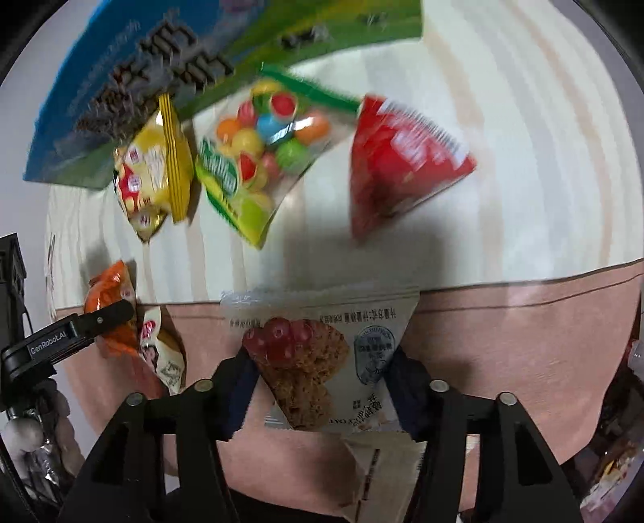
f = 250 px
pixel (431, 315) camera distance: 104 millimeters
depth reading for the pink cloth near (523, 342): 88 millimeters
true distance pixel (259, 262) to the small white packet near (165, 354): 112 millimeters
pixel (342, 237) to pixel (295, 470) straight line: 175 millimeters
